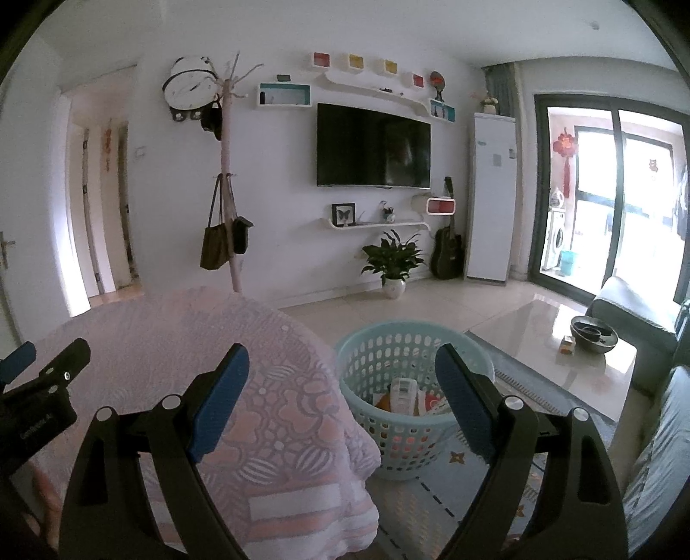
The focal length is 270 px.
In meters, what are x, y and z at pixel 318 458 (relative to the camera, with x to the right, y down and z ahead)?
(-0.019, 0.131, 0.161)

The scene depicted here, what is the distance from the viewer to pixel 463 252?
2.506 meters

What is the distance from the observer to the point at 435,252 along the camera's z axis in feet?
8.030

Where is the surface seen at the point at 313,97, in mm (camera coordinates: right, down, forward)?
(-219, -1282, 1530)

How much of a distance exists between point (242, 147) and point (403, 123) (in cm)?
127.5

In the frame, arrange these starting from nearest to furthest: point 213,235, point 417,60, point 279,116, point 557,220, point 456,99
point 213,235 < point 279,116 < point 417,60 < point 456,99 < point 557,220

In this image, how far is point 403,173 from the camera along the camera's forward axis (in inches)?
79.36

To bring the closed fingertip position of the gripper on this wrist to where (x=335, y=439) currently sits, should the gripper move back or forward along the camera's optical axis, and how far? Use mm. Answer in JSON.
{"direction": "forward", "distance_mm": 54}

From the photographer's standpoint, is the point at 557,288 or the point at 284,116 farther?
the point at 557,288

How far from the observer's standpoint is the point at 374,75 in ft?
5.357

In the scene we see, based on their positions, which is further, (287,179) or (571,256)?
(571,256)

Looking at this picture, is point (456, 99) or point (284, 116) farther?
point (456, 99)

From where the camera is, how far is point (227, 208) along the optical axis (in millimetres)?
1361

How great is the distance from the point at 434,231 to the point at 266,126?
1.736m

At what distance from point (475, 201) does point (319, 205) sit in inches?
58.03

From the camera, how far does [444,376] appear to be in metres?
0.101

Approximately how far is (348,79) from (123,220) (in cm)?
288.1

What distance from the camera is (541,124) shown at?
1.883 m

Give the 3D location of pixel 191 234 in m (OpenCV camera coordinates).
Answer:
(-1.004, -0.295, 1.511)

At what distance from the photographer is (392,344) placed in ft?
1.661

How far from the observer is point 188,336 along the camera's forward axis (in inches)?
11.94

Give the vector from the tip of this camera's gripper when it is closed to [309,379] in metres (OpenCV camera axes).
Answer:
(-0.036, 0.061, 0.115)

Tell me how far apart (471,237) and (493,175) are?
0.655 m

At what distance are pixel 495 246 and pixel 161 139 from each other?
2.905 metres

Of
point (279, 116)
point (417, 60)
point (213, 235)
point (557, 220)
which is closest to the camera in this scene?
point (213, 235)

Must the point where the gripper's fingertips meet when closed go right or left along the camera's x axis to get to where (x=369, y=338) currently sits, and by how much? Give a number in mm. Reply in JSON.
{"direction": "right", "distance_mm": 45}

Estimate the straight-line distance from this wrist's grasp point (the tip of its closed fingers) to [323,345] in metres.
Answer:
0.199
